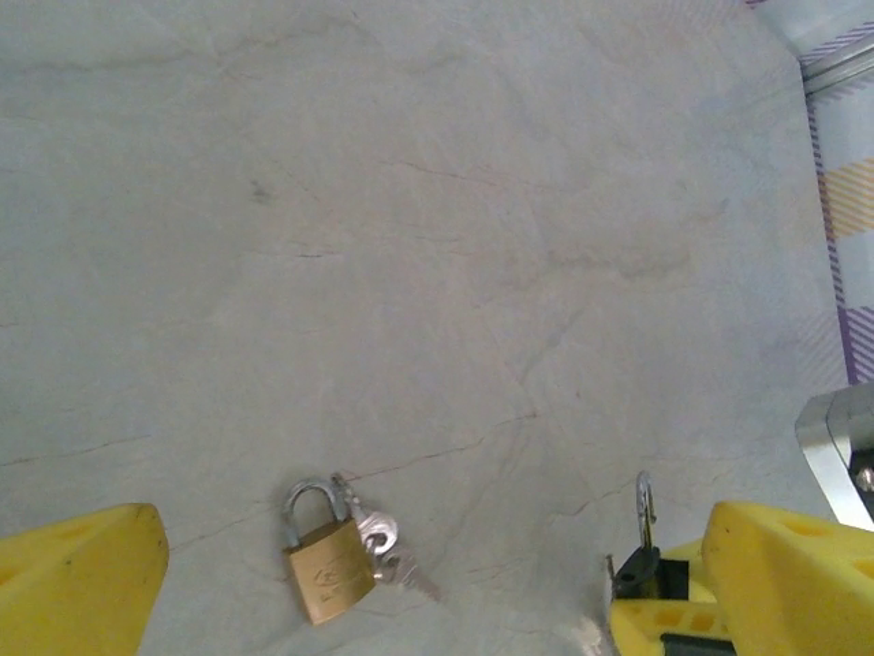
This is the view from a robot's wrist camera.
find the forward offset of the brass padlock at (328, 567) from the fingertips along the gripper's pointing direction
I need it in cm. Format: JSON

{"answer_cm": 5.0}

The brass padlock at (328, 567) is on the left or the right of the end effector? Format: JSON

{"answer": "left"}

